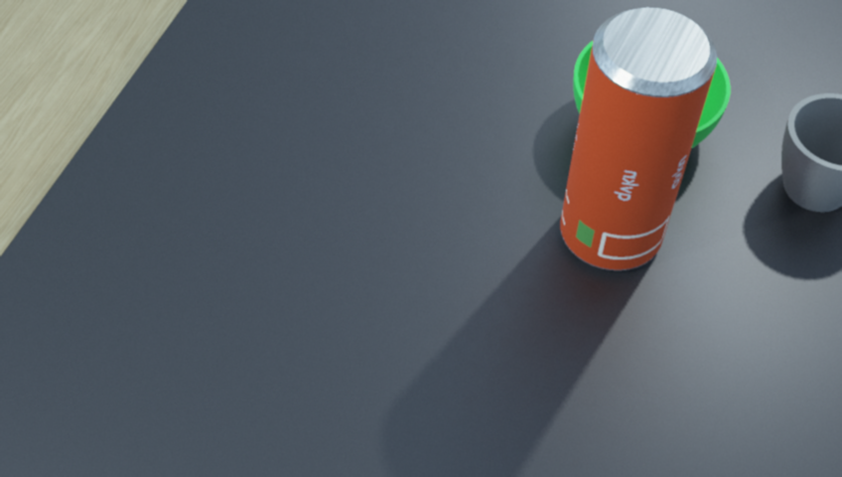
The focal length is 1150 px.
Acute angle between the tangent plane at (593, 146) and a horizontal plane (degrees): 90
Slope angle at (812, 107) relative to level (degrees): 86
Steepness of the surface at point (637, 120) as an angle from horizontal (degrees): 90
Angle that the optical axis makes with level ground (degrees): 53
